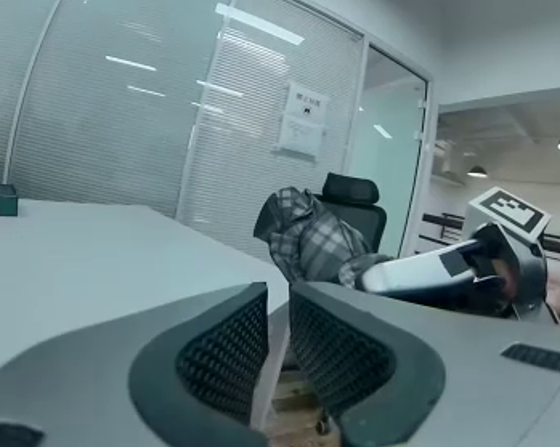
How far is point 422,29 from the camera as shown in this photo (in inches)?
68.86

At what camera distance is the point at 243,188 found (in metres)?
1.491

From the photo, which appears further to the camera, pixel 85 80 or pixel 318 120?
pixel 318 120

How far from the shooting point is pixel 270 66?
4.380 ft

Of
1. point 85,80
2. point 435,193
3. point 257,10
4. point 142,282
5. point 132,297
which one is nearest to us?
point 132,297

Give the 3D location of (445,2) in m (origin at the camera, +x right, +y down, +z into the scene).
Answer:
(1.968, -2.389, 1.699)

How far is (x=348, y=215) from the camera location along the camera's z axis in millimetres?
1391

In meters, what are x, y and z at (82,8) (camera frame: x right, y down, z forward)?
(-1.180, -1.176, 0.794)

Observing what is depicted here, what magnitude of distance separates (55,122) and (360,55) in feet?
7.118

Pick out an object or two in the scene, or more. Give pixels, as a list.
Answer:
- umbrella [312,234]

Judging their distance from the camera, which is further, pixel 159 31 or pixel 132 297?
pixel 159 31

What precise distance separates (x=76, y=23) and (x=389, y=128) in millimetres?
2440

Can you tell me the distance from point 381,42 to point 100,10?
6.990ft

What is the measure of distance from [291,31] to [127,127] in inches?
49.26

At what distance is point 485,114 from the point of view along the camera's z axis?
1.923 m

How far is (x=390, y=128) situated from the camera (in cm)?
190.4

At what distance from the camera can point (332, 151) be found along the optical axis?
1.673 metres

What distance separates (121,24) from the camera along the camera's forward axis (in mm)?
925
